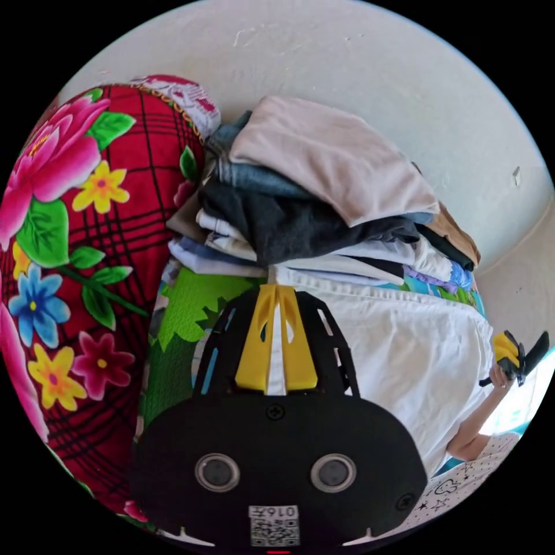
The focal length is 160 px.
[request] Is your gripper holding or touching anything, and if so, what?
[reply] Possibly touching the white fabric; no clear grip
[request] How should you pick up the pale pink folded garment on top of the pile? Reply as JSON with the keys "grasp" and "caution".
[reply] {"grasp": "pinch the folded fabric gently and lift it slowly straight up", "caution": "avoid dragging the clothes underneath or letting it unfold"}
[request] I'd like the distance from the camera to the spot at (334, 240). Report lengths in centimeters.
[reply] 23
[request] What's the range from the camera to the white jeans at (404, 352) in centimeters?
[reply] 29
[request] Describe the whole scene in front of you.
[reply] A pile of folded clothes in pale pink, dark grey, denim blue and white sits near a plain pale wall. To the left is a large red fabric item with a bold floral pattern, and the black and yellow gripper is in the foreground. On the right, a person's arm is visible with another black and yellow device.
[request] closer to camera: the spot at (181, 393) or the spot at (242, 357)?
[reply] spot at (242, 357)
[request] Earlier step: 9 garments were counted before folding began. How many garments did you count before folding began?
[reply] 9 garments
